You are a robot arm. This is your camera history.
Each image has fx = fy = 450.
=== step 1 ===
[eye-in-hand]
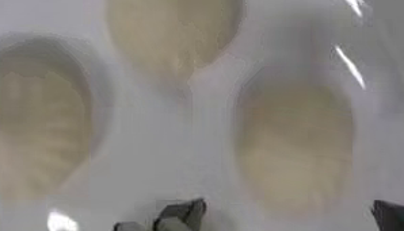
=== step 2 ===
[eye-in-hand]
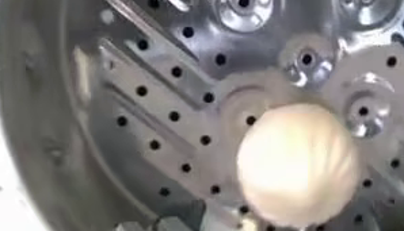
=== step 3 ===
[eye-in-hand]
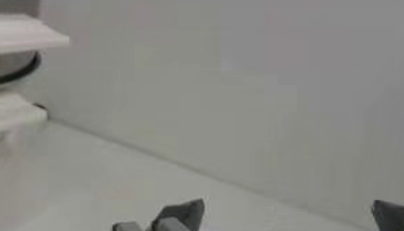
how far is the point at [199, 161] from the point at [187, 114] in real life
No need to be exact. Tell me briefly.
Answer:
Best guess: 7 centimetres.
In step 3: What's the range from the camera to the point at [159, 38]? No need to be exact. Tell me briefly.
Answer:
Depth: 60 centimetres.
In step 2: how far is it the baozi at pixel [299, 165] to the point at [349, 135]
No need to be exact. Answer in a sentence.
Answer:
That's roughly 4 centimetres.
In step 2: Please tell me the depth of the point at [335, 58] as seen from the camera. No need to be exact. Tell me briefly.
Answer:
Depth: 26 centimetres.
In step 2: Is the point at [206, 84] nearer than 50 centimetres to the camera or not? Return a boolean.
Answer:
true
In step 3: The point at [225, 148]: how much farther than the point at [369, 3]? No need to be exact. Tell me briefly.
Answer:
Around 11 centimetres, I think.
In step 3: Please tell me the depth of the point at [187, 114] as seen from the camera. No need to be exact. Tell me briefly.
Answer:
About 61 centimetres from the camera.
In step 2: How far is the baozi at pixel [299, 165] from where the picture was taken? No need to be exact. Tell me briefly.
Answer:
Looks like 24 centimetres.
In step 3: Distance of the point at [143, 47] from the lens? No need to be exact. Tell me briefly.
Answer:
Roughly 61 centimetres from the viewpoint.
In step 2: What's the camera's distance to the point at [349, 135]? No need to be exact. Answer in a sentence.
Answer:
I'd estimate 26 centimetres.
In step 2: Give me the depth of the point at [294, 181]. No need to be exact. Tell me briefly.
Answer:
24 centimetres or so.
